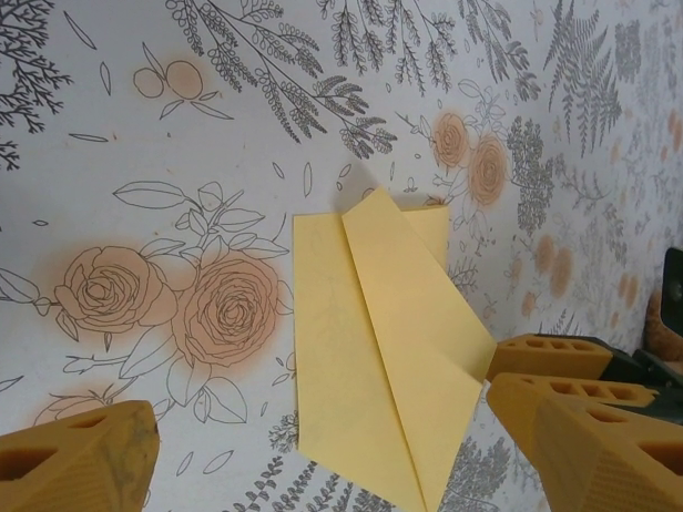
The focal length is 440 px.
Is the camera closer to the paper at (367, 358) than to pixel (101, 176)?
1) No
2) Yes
1)

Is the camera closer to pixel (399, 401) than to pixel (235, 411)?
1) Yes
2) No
2)

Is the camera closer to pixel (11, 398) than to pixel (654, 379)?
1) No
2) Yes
2)

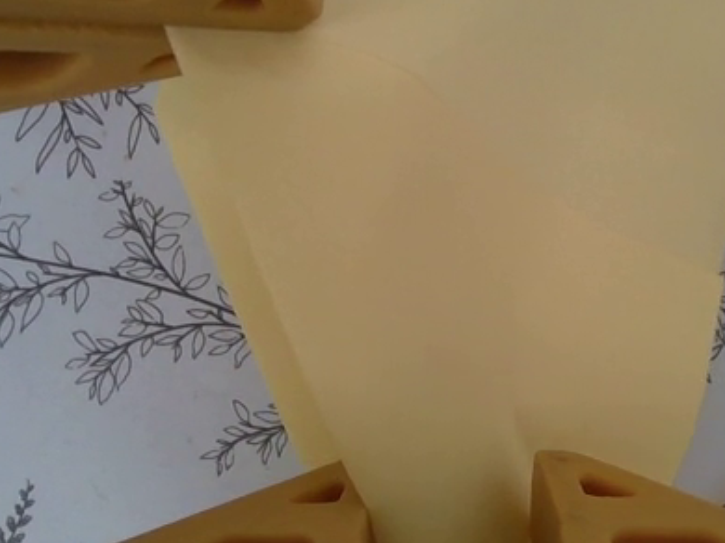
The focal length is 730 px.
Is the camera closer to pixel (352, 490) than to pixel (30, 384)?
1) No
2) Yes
2)

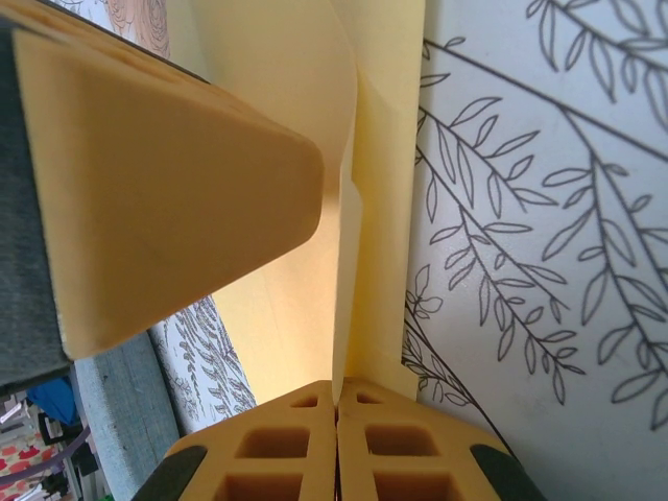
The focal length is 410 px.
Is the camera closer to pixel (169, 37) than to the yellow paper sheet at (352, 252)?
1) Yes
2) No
2)

